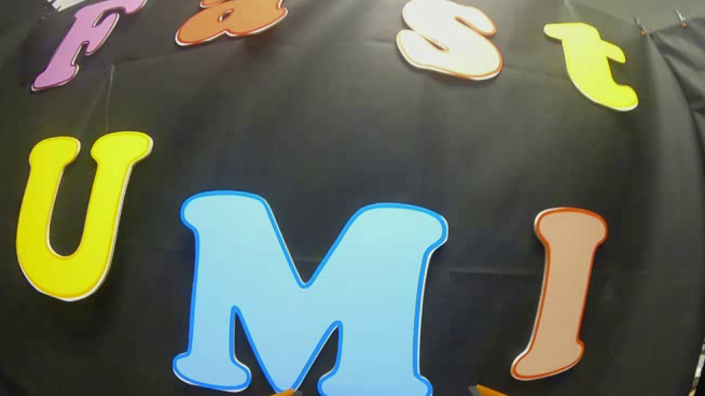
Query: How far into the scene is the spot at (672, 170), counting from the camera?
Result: 45.3 cm
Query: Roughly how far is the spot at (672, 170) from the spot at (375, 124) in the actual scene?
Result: 57.9 cm
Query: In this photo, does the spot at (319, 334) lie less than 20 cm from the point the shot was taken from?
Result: no
